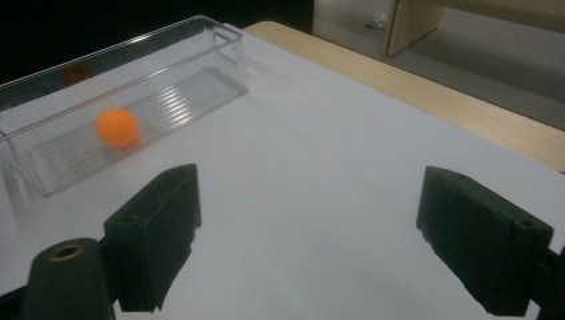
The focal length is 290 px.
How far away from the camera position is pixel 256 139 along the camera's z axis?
0.32m

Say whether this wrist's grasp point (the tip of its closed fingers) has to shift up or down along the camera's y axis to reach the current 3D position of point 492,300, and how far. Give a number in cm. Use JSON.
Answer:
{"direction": "down", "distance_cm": 2.7}

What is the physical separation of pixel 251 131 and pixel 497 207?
275 millimetres

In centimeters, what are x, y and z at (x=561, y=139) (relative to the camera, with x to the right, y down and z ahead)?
(30.7, -2.2, 31.6)

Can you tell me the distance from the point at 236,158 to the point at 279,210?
7.9 cm

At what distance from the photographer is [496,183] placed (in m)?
0.26

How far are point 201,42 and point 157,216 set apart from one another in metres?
0.38

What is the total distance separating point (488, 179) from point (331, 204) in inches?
5.83

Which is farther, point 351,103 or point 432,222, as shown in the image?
point 351,103

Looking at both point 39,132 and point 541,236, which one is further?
point 39,132

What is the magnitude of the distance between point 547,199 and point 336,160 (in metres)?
0.18

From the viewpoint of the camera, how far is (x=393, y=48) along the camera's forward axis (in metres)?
1.69

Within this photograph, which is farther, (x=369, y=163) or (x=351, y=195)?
(x=369, y=163)

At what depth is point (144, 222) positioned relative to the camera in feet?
0.21

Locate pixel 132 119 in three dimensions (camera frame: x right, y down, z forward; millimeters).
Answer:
(-153, -41, 295)

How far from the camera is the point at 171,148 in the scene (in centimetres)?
31.5

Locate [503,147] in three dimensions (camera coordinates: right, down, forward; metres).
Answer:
(0.223, -0.013, 0.290)

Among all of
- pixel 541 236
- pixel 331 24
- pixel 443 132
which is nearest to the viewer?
pixel 541 236

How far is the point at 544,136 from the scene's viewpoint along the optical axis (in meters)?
0.32

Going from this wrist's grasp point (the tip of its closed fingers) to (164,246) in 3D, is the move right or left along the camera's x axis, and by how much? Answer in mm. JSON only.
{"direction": "left", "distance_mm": 38}

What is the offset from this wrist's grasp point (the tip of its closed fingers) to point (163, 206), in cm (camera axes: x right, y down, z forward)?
(-3.8, 0.5, -4.2)

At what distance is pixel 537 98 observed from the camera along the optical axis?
138.8cm

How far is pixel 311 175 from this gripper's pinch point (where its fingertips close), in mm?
168

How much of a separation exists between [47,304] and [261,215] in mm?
208

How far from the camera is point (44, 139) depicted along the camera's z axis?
9.89 inches

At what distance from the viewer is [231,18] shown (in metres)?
1.28

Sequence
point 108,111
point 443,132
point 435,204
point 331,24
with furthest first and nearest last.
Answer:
point 331,24
point 443,132
point 108,111
point 435,204
